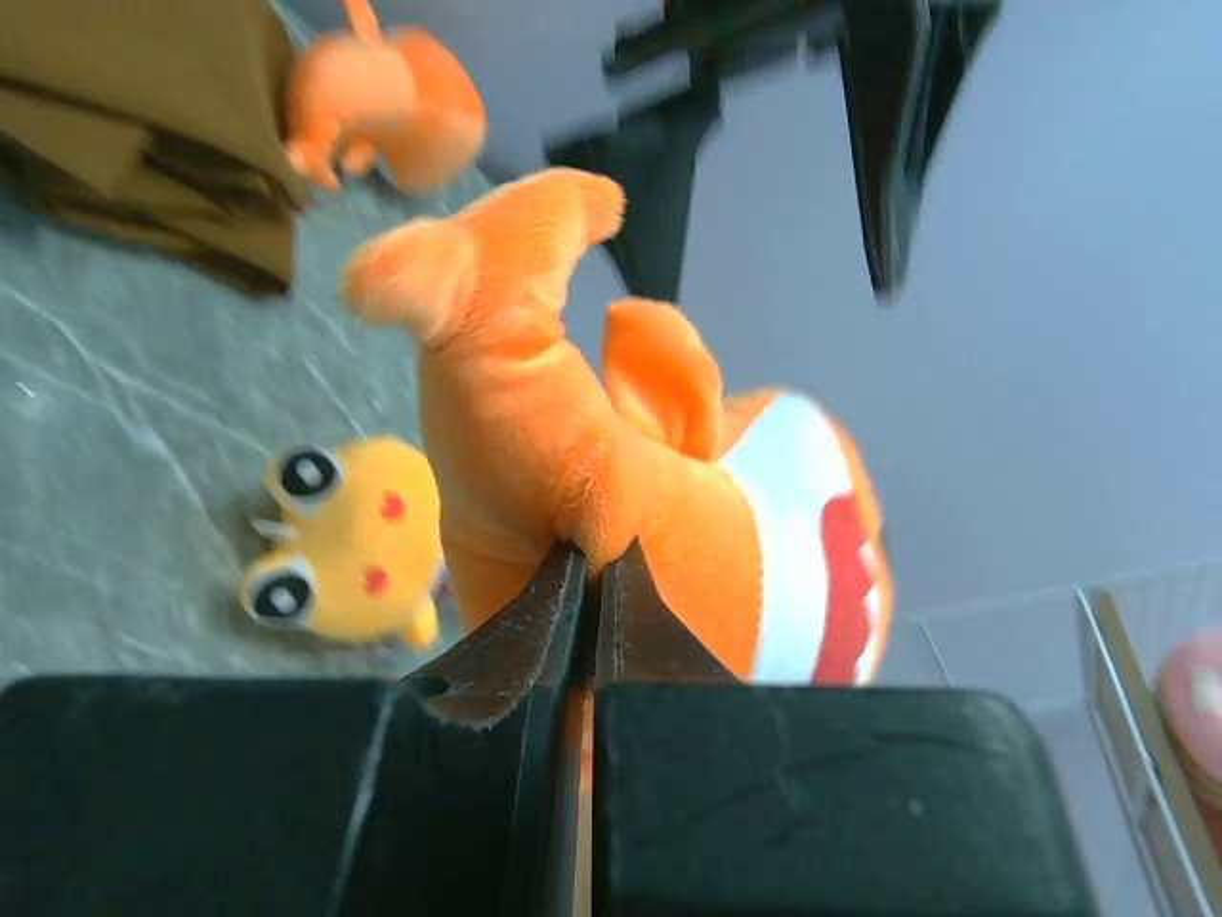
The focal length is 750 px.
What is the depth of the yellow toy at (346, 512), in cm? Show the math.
Physical size ≈ 10.9 cm
Edge pixels: (337, 640), (352, 442)
Size in the image = √((352 - 337)² + (640 - 442)²) = 199 px
Depth = focal length · physical size / size in the image = 750 · 10.9 / 199 = 41.1 cm
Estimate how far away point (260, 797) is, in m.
0.031
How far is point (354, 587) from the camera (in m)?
0.396
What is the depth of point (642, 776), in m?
0.031
